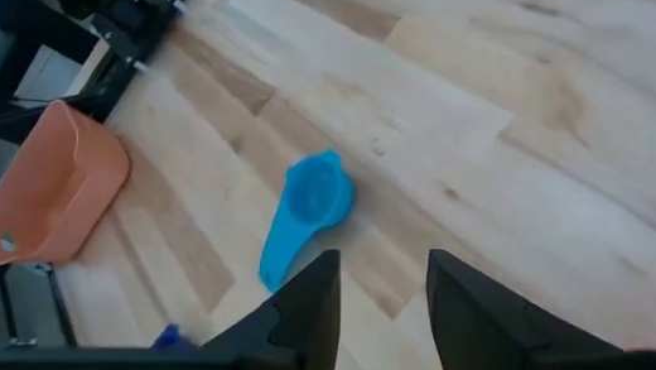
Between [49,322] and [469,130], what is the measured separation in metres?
0.598

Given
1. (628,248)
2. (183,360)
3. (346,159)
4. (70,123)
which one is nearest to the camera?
(183,360)

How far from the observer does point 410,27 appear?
379 millimetres

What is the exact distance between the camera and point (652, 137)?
246 mm

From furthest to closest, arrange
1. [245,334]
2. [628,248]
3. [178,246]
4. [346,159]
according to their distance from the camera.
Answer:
[178,246] → [346,159] → [628,248] → [245,334]

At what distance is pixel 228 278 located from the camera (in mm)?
408

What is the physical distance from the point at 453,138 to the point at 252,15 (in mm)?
331

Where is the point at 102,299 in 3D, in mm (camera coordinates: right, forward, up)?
(-281, 515, -144)

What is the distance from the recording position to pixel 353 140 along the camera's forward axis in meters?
0.375

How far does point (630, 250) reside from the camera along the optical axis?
234 mm

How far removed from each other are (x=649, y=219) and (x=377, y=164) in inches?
7.65

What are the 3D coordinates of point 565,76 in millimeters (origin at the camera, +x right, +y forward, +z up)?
(170, 287, 78)

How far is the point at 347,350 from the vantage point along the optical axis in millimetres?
315

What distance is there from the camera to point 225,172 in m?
0.461

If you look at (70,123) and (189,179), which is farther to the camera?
(70,123)

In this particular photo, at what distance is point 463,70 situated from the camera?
1.097ft

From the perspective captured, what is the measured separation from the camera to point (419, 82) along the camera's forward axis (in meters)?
0.355

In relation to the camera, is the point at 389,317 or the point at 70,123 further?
the point at 70,123

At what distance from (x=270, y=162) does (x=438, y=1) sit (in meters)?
0.220

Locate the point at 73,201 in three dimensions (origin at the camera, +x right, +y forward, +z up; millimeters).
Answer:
(-325, 535, -22)

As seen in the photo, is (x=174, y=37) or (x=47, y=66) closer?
(x=174, y=37)

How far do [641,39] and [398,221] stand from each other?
0.683ft

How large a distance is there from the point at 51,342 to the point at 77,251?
0.400ft
